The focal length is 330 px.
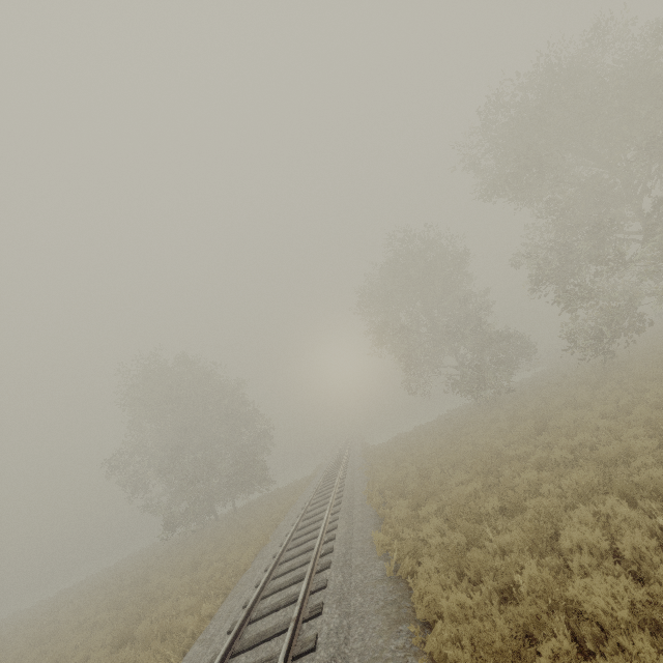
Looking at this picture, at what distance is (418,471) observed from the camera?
1561 cm

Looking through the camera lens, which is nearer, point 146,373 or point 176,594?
point 176,594

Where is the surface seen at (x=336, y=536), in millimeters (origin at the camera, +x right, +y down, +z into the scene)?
(157, 6871, 11133)

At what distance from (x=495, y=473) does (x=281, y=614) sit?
786 cm

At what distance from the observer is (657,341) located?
21.5 meters

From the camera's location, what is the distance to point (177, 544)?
90.8 ft

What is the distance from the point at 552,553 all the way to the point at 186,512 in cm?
2890

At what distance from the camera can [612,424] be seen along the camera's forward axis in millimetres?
9969

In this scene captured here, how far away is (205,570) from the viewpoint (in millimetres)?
15602

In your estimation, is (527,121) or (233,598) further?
(527,121)

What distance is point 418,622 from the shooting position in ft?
19.1

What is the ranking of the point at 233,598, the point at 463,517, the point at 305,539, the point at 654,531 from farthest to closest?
the point at 305,539
the point at 233,598
the point at 463,517
the point at 654,531

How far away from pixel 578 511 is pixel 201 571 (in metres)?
16.8

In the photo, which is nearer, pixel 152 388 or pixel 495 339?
pixel 495 339

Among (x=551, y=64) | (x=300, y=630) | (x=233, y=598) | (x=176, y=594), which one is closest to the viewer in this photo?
(x=300, y=630)

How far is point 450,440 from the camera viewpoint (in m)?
20.7

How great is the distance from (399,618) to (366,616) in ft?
2.30

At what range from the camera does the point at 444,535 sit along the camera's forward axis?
29.3ft

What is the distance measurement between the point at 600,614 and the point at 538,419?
1310 cm

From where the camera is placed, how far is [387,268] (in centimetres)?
2945

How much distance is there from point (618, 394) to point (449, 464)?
7315 millimetres

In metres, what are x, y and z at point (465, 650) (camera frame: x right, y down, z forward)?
(1.91, 4.53, 4.72)
